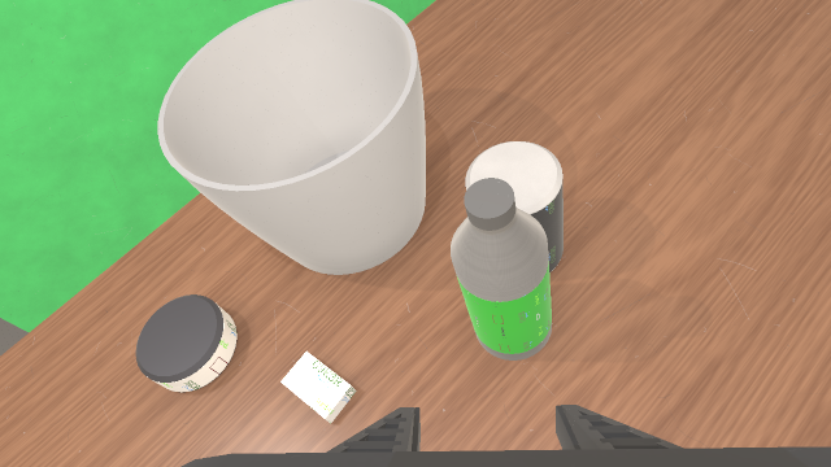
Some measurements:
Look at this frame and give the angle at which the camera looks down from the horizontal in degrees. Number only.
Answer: 54
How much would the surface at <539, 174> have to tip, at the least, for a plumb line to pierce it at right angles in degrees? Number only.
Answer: 0
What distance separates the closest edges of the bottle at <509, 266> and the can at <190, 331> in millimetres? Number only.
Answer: 222
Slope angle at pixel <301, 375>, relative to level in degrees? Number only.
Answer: 0
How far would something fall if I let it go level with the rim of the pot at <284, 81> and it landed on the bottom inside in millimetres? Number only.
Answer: 167
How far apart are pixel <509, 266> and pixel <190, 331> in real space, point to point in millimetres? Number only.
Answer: 311
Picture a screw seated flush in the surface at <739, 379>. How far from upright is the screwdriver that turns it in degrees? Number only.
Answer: 0
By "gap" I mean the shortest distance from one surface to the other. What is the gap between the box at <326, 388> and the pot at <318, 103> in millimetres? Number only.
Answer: 79
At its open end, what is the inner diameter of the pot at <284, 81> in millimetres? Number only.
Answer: 206
